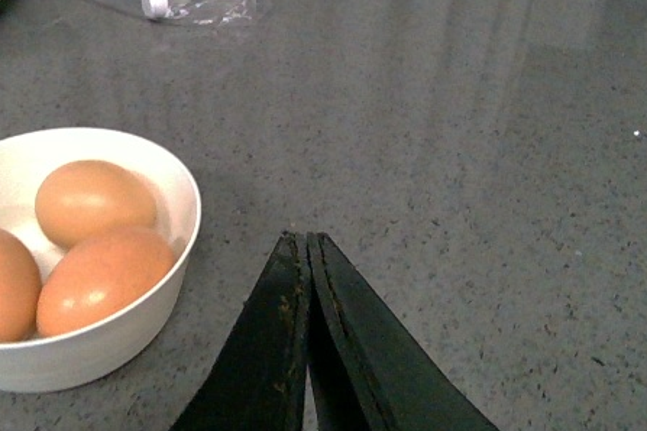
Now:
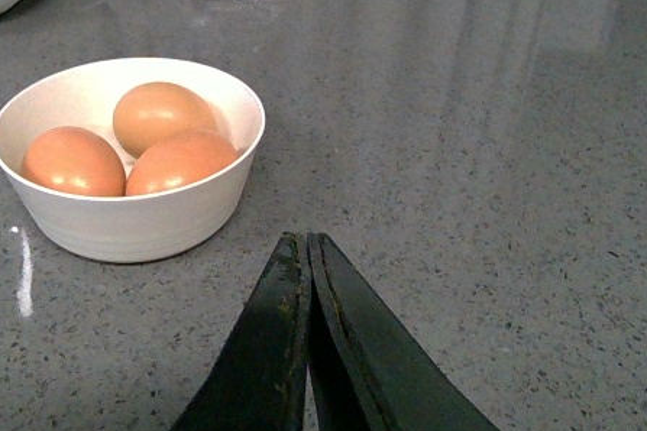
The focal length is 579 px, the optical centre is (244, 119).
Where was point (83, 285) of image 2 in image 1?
out of view
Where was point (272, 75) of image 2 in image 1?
[230, 123]
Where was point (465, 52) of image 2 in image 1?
[442, 88]
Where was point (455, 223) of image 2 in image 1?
[421, 322]
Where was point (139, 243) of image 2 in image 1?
[49, 378]
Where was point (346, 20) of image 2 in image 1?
[316, 49]
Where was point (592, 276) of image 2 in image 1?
[575, 395]
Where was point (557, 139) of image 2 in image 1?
[539, 202]
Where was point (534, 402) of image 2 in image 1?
out of view
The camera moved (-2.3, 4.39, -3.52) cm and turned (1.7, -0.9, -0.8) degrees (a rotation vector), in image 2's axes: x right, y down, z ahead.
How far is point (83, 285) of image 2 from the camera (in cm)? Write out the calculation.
Same point in image 1: out of view, so can't triangulate
Depth by eye ≈ 23.4 cm
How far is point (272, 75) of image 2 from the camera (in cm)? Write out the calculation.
Same point in image 1: (230, 123)
Lens distortion: small
Without the rotation = (230, 123) rotated by (-1.7, 0.9, 0.8) degrees = (239, 140)
Shift in y = 140 - 75 = 65 px
Pixels from centre = 140 - 119 = 21 px
Depth = (focal length × move down - pixels from centre × move ahead) / shift = (579 × 4.39 - 21 × (-3.52)) / 65 = (2541.81 - (-73.92)) / 65 = 2615.73 / 65 = 40.2 cm
